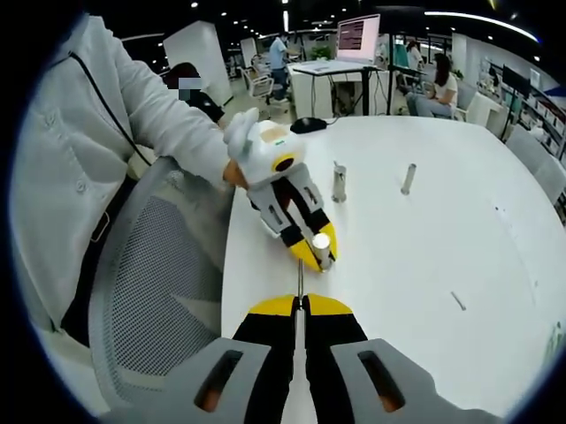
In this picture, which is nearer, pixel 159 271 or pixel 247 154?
pixel 247 154

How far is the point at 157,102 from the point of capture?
22.2cm

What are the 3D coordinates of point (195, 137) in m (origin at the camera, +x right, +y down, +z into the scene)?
(-0.157, -0.123, 0.254)

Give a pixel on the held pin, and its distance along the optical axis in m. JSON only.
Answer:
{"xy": [320, 241], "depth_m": 0.202}

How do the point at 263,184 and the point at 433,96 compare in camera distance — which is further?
the point at 433,96

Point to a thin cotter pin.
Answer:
(300, 278)

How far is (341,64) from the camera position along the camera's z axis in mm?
573

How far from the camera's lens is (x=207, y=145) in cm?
26.1

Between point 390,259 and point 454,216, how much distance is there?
0.17 m

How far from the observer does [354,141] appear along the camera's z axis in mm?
448

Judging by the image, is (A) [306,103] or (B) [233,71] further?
(B) [233,71]

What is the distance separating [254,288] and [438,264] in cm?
27.5

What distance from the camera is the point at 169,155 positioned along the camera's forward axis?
0.27m

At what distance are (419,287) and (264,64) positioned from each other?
14.401ft

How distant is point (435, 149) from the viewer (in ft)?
1.29

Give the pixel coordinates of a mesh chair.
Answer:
(151, 292)

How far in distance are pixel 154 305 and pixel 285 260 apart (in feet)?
0.67

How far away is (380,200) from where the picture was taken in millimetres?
309

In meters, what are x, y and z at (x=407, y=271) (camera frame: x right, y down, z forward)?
(0.159, 0.081, 0.219)

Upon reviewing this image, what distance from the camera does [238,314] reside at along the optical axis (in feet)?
0.72
